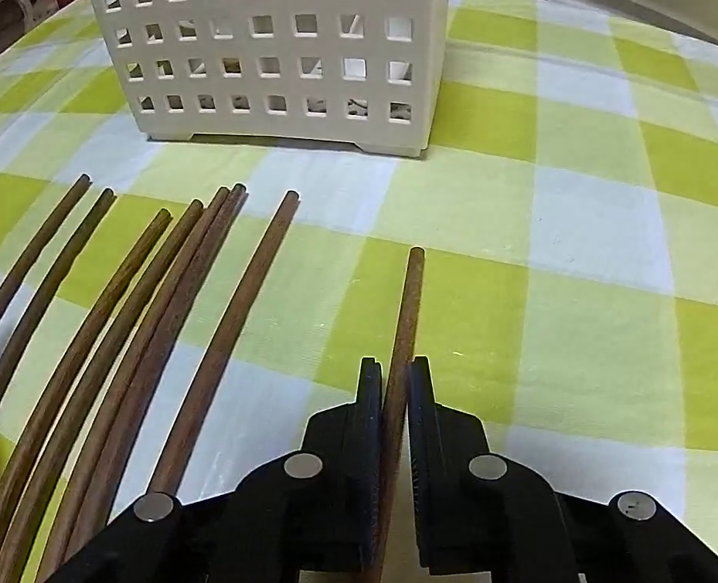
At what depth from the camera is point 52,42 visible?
33.7 centimetres

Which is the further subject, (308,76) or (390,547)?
(308,76)

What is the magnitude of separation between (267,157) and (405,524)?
0.503 ft

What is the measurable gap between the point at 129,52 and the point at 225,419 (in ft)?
0.508

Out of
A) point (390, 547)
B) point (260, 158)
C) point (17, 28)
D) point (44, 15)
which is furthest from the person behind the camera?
point (17, 28)

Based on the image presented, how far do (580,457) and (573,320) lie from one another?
46 millimetres

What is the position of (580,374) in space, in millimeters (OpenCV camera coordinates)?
(65, 26, 130)

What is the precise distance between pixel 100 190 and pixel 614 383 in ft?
0.722

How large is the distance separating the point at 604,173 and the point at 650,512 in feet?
0.518

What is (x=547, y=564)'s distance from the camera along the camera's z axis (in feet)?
0.184

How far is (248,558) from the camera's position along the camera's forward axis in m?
0.060

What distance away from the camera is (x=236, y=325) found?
0.146 metres

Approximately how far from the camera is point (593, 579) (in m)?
0.063

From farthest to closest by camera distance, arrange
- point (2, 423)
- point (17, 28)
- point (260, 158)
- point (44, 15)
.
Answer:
point (17, 28) → point (44, 15) → point (260, 158) → point (2, 423)

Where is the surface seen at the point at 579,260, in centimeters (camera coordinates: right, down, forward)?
(7.7, -1.0, 15.4)

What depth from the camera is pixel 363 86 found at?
164 mm

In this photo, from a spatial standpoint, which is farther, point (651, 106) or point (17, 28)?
point (17, 28)

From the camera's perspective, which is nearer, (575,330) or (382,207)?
(575,330)

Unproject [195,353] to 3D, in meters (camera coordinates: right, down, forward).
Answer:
(-0.051, 0.020, 0.142)

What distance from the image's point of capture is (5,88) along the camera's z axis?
29.3 centimetres

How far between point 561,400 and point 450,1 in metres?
0.301

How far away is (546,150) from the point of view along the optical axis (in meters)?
0.190

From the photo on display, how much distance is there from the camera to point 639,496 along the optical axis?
2.57 inches
